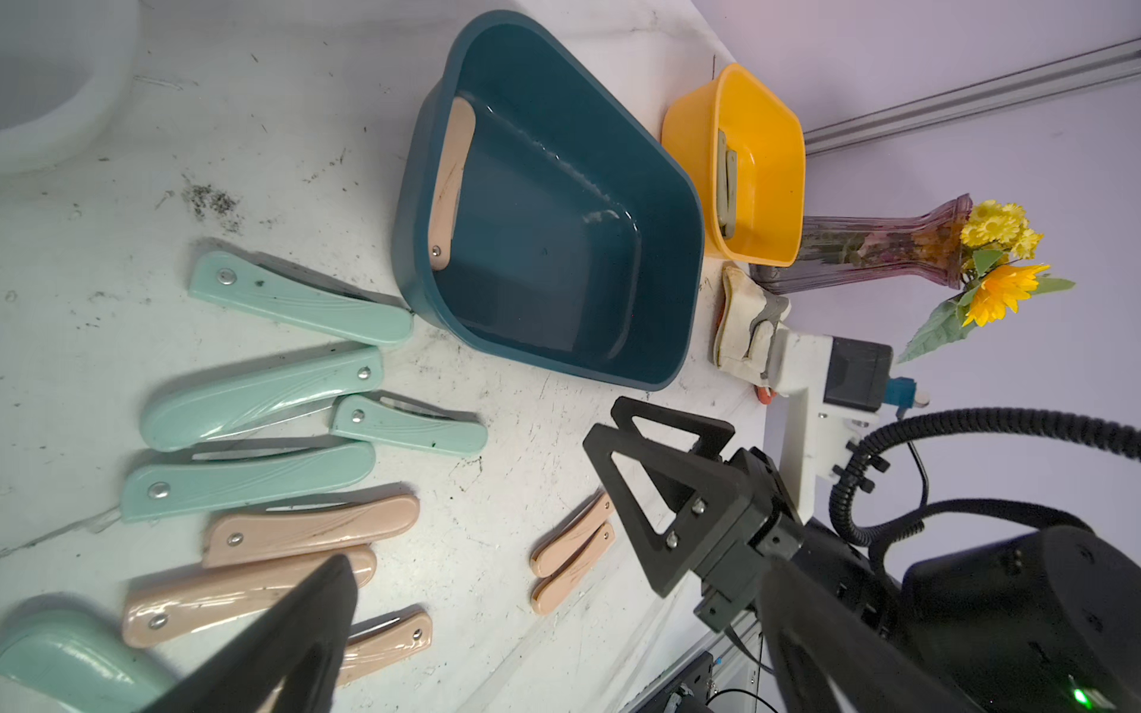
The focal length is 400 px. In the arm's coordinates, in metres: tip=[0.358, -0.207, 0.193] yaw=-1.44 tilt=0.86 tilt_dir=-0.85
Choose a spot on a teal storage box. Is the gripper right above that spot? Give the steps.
Teal storage box: pixel (564, 288)
Going straight down, the gripper lands at: (348, 444)
Offset right in the picture ~ 0.163 m
Offset up in the picture ~ 0.089 m
Picture right, in the arm's axes = (cos(yaw), sin(yaw)) = (cos(-1.44), sin(-1.44)) = (0.130, -0.991)
Picture up, in the arm's axes = (-sin(yaw), cos(yaw)) = (0.991, 0.130)
Move = offset right * picture right + offset up * picture up = 0.163 * (0.130, -0.991) + 0.089 * (0.991, 0.130) = (0.109, -0.150) m
New position = tip + move = (0.358, -0.207) + (0.109, -0.150) = (0.467, -0.357) m
Length of the move = sqrt(0.109**2 + (-0.150)**2) = 0.185 m
Lined up (within 0.02 m)? 0.185 >= 0.02, so no
